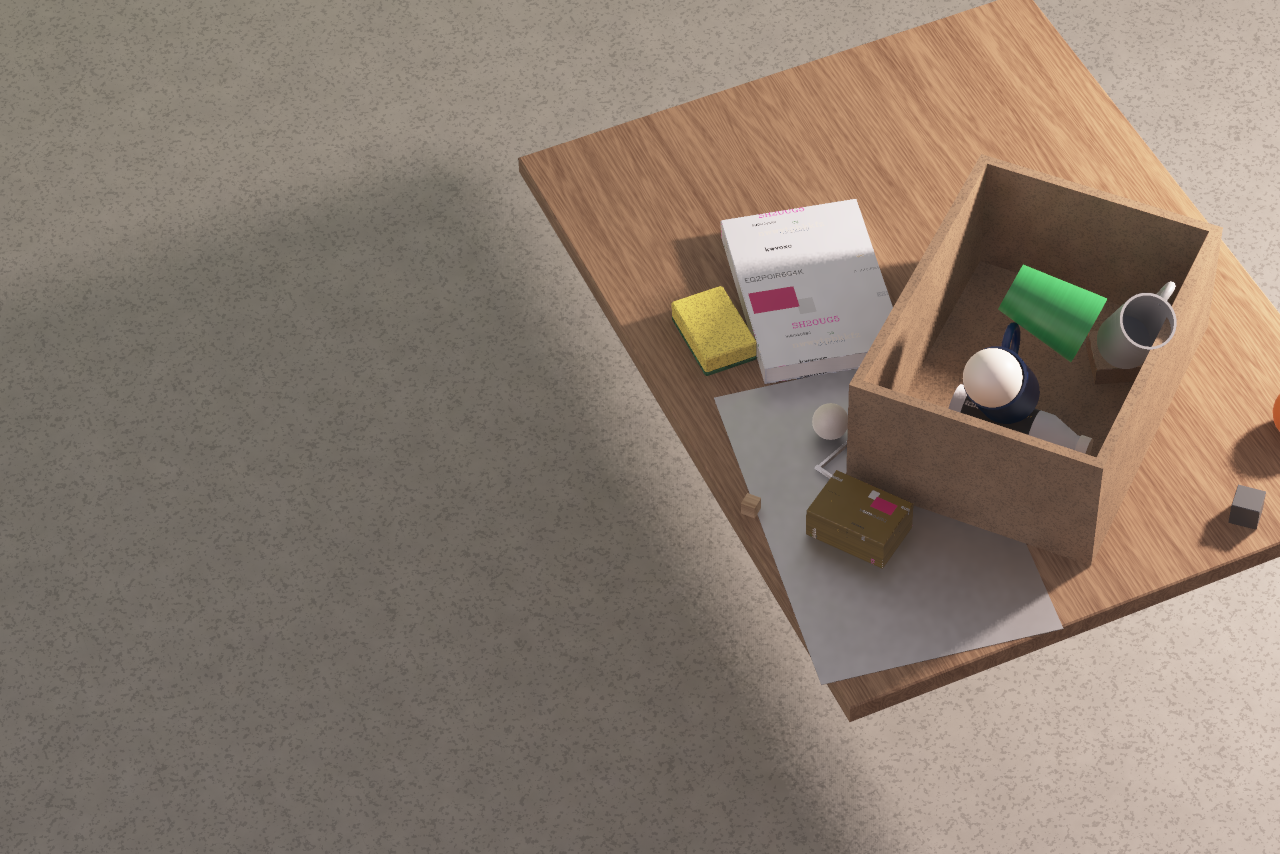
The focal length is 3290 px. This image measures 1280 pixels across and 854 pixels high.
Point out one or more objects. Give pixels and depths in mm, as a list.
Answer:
- sponge [714, 331]: 3914 mm

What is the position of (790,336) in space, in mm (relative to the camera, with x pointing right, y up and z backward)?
(179, 108, -3909)

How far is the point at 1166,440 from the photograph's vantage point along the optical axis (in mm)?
3824

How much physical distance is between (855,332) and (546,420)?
86.6 cm

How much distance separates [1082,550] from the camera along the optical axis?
145.38 inches

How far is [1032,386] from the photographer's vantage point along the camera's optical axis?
373.3 cm

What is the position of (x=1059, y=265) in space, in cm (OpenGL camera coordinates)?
(50.5, 19.4, -395.7)

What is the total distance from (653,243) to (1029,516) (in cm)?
64.5

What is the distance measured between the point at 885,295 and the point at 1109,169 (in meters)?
0.376

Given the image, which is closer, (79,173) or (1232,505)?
(1232,505)

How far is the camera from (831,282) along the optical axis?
3.964 meters

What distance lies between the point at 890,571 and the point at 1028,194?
0.508 m

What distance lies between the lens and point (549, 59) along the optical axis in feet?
16.951

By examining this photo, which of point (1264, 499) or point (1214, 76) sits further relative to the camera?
point (1214, 76)

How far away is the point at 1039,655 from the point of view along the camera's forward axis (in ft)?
14.375

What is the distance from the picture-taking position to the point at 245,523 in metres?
4.568

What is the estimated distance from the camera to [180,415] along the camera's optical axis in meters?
4.702

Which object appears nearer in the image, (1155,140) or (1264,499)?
(1264,499)
